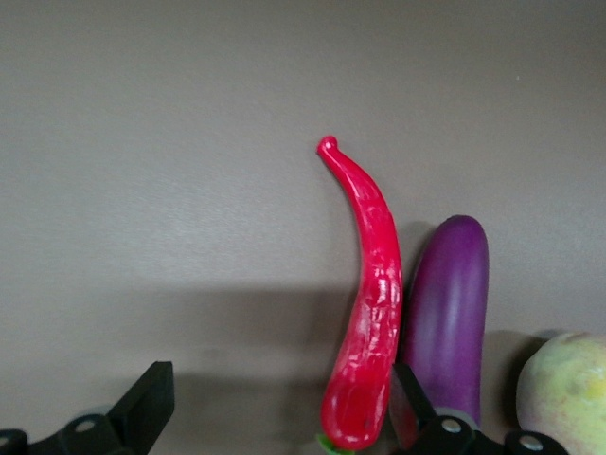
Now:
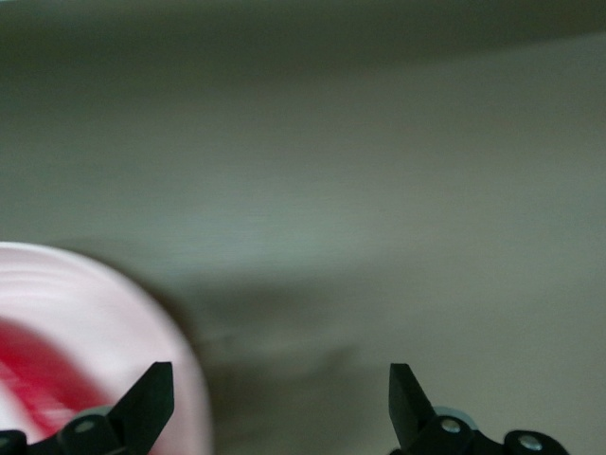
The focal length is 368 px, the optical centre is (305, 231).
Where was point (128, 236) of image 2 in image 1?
out of view
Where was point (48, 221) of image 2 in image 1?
out of view
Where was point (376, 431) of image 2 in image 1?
out of view
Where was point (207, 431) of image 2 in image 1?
out of view
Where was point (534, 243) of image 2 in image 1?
[198, 162]
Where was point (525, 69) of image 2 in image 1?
out of view
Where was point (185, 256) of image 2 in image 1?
out of view
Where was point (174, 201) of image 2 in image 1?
out of view
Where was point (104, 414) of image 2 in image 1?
on the gripper
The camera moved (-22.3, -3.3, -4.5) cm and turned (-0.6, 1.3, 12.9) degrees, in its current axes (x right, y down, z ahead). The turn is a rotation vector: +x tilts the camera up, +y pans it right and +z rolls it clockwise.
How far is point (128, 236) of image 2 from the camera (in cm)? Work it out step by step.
Match in image 1: out of view, so can't triangulate
Estimated depth ≈ 20.8 cm
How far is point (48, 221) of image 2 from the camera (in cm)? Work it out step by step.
Match in image 1: out of view, so can't triangulate
Estimated depth ≈ 20.4 cm
